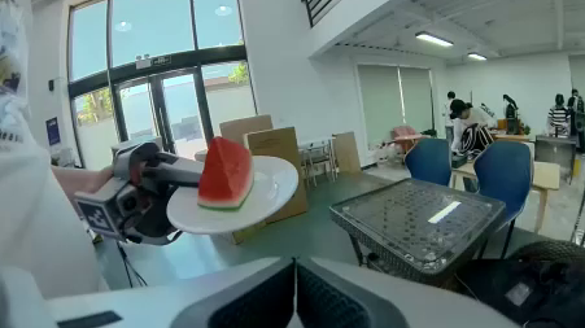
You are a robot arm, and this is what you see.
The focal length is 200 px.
How wide must the gripper open to fit around the watermelon at 227,174 (mm)? Tell me briefly. Answer: Somewhere near 51 mm.
How far off is the watermelon at 227,174 from whoever took this picture (mm)? Tell me briefly. Answer: Looks like 186 mm.
Camera-to-plate at 263,196 range (mm)? Tell me briefly. Answer: Somewhere near 194 mm.
